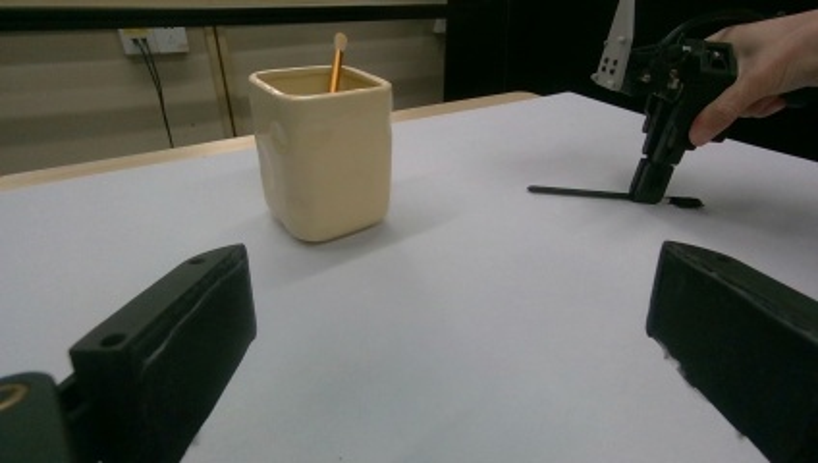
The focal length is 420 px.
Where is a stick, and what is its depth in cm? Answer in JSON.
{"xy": [338, 60], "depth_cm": 32.2}
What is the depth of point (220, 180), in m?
0.39
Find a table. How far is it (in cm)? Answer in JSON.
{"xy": [463, 319], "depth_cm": 25.3}
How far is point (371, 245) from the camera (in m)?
0.31
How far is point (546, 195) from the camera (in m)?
0.40
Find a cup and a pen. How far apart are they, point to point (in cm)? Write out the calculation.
Cup: pixel (323, 149), depth ≈ 26.9 cm
Pen: pixel (579, 193), depth ≈ 39.8 cm
Gap in the image plane ≈ 21.9 cm
Depth gap = 39.8 − 26.9 = 12.9 cm
Distance = √(gap in the image plane² + depth gap²) = √(21.9² + 12.9²) = 25.4 cm
